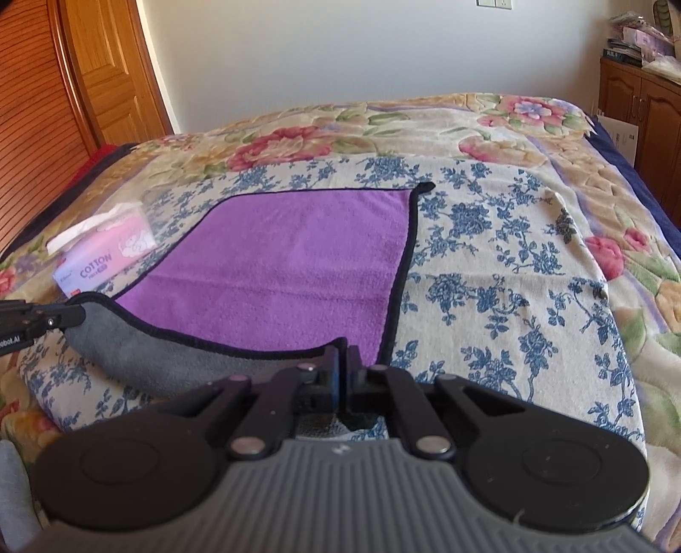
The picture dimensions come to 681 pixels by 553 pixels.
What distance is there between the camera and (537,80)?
42.77 inches

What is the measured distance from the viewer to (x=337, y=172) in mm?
443

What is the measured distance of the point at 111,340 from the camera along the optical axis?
0.20 meters

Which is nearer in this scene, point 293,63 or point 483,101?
point 483,101

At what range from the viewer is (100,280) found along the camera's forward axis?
1.067 ft

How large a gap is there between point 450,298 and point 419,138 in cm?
42.8

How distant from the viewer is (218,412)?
6.6 cm

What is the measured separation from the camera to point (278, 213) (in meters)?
0.37

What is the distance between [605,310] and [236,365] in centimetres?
28.4

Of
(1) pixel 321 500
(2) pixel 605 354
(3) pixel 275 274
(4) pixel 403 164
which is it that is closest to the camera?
(1) pixel 321 500

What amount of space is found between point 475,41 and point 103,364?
1.67 metres

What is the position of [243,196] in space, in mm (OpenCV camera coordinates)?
(-142, -118, 428)

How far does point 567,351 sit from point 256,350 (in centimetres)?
22.5

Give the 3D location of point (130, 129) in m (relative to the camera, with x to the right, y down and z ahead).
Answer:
(-1.195, -0.837, 1.332)

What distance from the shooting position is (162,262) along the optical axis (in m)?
0.33

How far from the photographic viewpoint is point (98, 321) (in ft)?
0.66

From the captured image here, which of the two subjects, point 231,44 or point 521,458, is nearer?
point 521,458

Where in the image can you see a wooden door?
(106, 72)
